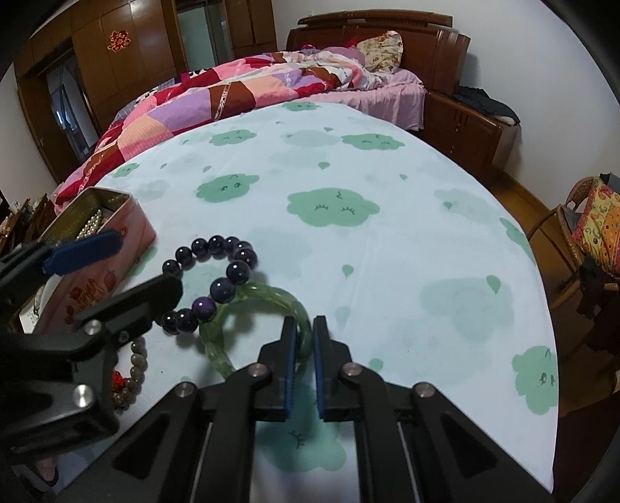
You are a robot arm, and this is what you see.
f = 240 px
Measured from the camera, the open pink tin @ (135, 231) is 16.2 centimeters away.
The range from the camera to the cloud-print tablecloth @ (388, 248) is 14.9 centimeters.
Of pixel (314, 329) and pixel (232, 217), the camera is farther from pixel (232, 217).
